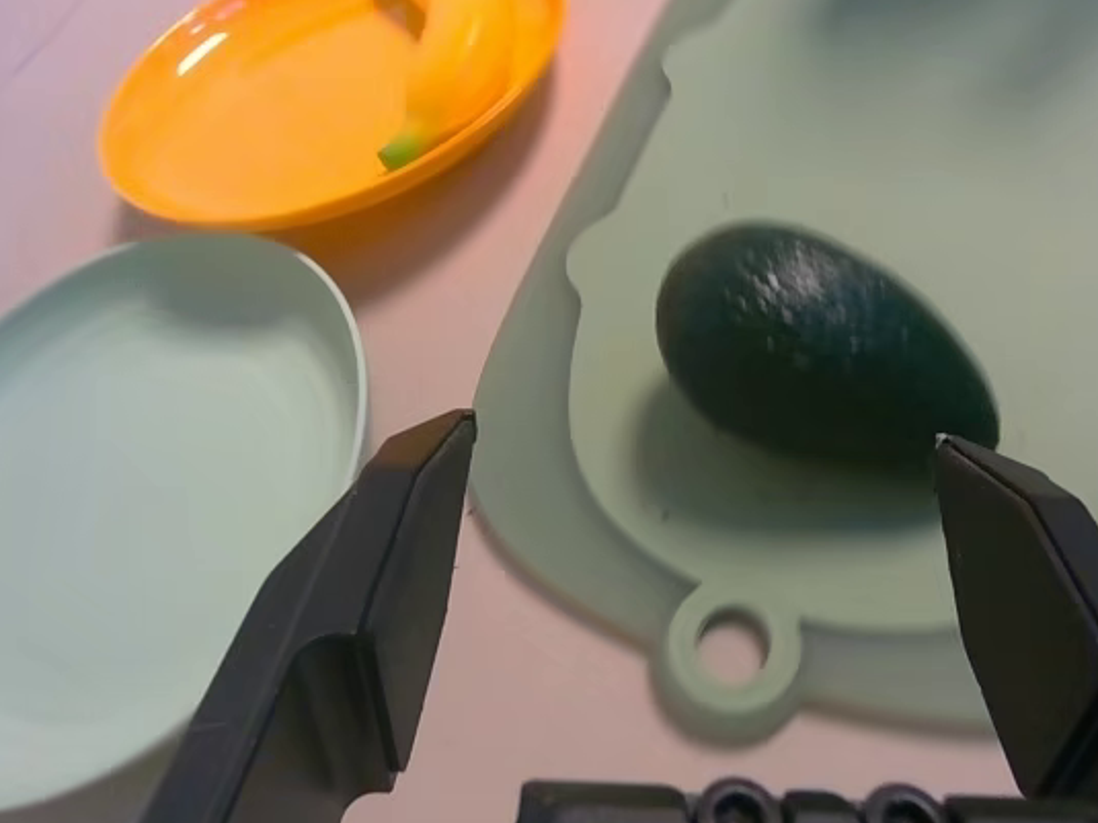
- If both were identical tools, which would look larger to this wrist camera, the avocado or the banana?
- The avocado
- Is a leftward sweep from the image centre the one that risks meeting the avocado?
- No
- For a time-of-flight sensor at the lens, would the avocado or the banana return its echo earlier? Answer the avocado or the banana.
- The avocado
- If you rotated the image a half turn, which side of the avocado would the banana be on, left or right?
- Right
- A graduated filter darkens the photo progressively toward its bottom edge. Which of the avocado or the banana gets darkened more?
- The avocado
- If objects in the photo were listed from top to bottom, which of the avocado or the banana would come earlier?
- The banana
